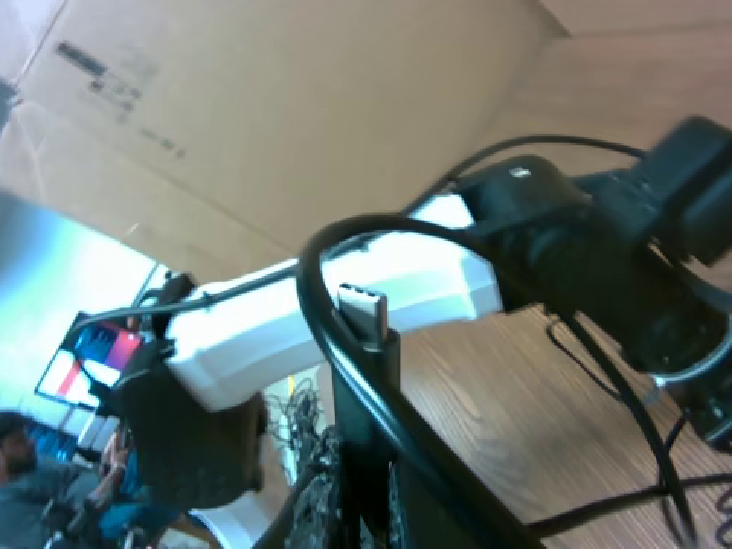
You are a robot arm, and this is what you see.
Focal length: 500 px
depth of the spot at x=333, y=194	0.916m
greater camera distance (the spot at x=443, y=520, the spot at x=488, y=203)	the spot at x=488, y=203
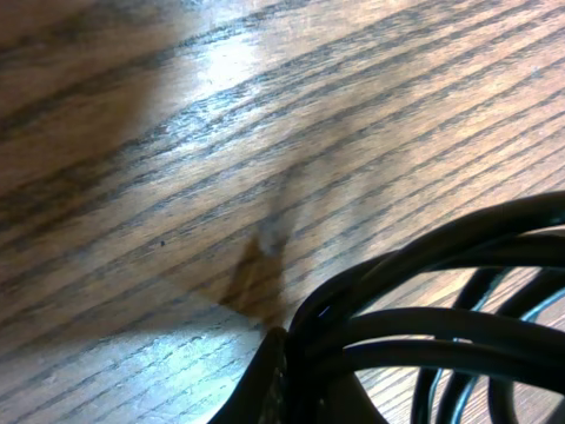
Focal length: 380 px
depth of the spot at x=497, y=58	0.099m
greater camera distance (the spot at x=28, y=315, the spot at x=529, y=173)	the spot at x=529, y=173
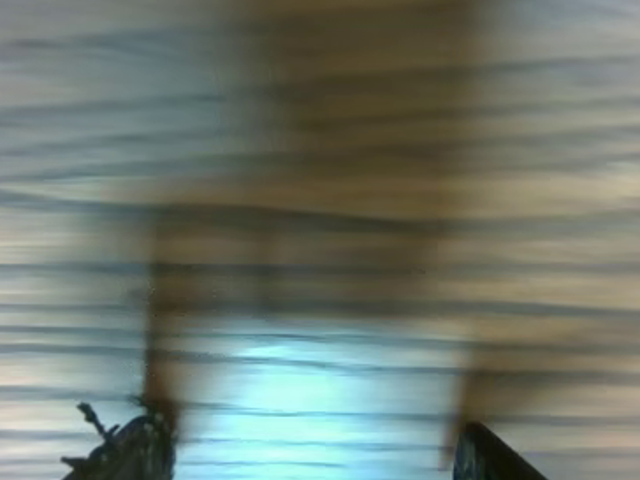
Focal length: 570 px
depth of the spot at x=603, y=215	0.083m
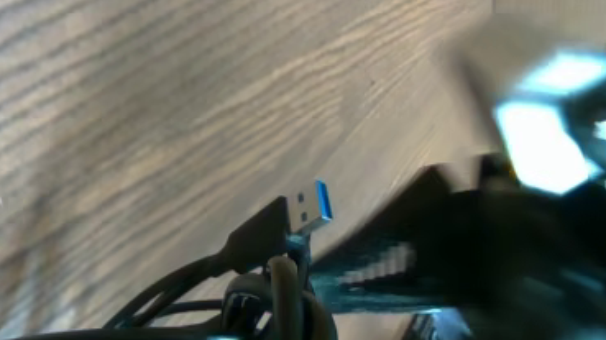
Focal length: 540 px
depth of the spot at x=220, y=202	0.292m
